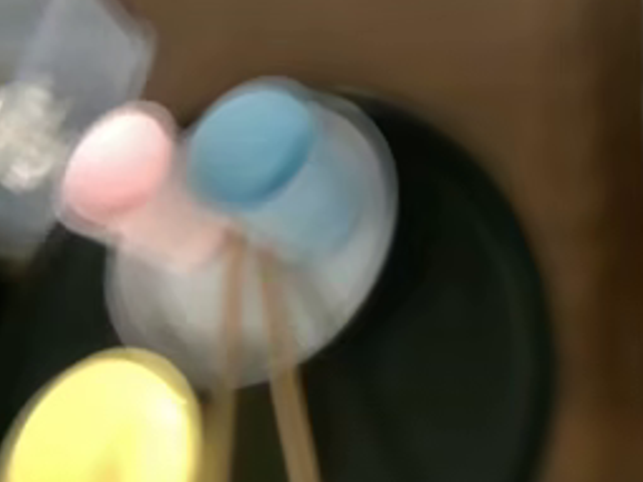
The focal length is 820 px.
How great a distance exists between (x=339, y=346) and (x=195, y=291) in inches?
4.21

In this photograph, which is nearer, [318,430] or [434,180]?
[318,430]

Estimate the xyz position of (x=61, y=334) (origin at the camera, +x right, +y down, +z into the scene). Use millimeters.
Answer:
(-168, 60, 543)

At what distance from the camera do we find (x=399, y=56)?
1.755 feet

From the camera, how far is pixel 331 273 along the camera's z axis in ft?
1.56

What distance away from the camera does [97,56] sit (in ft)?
1.89

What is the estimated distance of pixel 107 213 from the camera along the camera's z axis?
1.500ft

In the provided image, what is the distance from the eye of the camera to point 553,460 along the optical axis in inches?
15.34

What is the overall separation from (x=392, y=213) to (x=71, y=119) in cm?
24.9

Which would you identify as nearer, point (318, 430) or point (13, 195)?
point (318, 430)

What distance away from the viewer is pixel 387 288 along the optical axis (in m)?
0.46

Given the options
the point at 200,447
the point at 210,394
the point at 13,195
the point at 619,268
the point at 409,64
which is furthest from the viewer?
the point at 13,195

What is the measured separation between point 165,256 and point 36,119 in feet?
0.49

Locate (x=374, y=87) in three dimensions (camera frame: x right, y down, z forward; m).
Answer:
(0.035, -0.101, 0.532)

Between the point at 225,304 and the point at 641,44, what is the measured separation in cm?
28.9

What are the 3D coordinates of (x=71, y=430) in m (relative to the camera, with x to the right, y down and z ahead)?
(-0.142, 0.107, 0.480)

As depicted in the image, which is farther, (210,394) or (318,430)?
(210,394)

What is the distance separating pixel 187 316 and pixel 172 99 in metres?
0.18

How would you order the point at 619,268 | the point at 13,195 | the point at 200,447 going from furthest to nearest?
the point at 13,195 → the point at 200,447 → the point at 619,268

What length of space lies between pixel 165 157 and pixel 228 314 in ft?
0.34

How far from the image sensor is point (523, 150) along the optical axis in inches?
18.38

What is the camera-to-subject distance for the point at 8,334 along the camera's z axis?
548mm

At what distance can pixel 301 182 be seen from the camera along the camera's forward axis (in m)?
0.41
